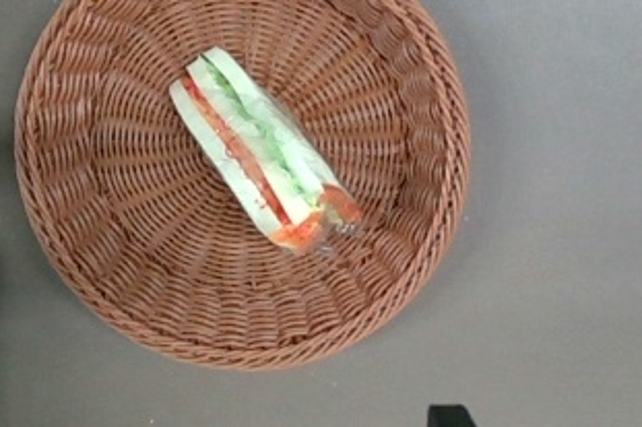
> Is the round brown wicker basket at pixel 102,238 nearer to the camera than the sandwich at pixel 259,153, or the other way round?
The sandwich is nearer the lens.
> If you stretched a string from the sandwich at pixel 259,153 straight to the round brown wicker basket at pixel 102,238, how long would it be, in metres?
Estimated: 0.160 m.
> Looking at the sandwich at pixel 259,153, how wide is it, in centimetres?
I'd put it at 5.2 cm.
